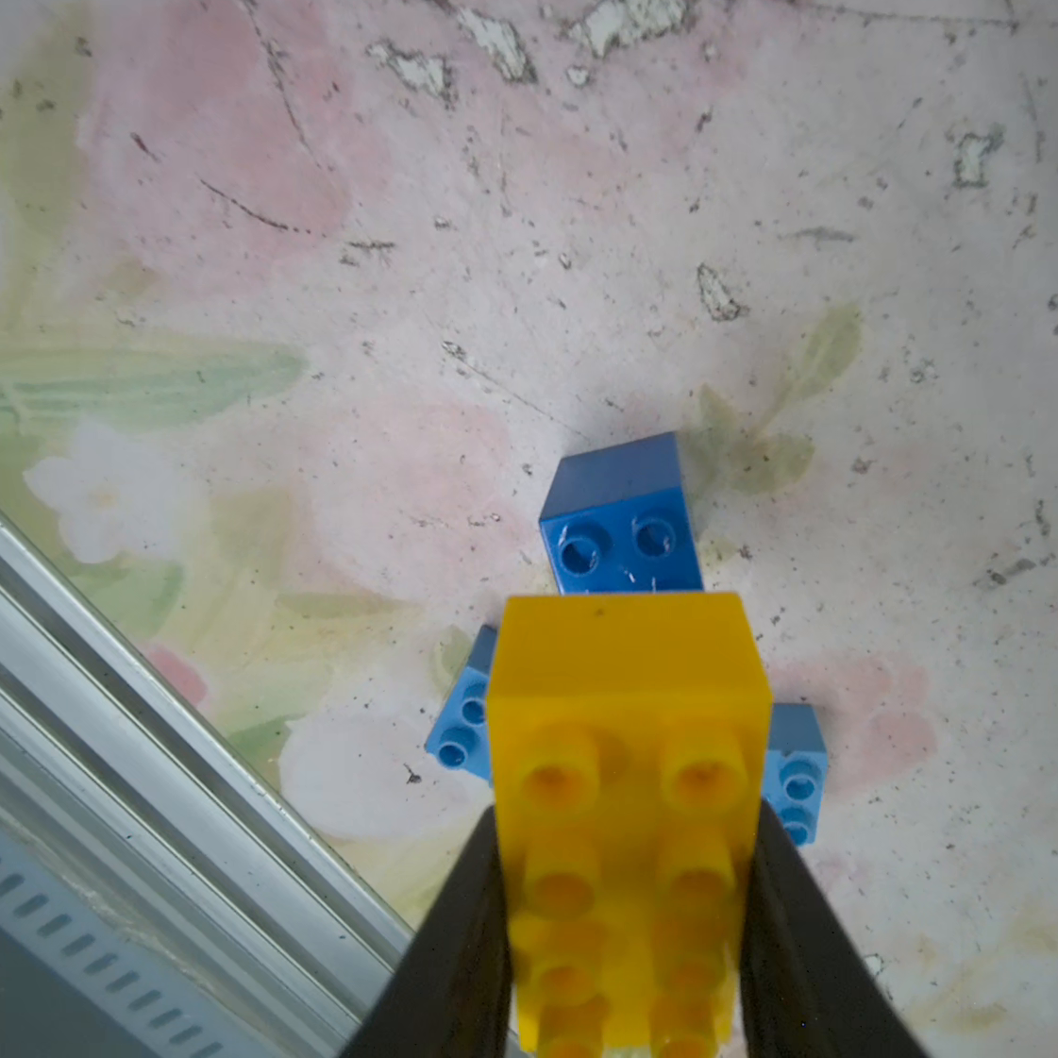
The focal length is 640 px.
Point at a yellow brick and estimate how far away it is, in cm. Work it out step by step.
Location: (628, 697)
Edges: (498, 825), (755, 825)
Size in the image = 755 - 498 = 257 px
Real size ≈ 3.1 cm
Depth = focal length × real size / size in the image = 640 × 3.1 / 257 = 7.7 cm
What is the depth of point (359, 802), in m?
0.215
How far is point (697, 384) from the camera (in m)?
0.164
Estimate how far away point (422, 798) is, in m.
0.214
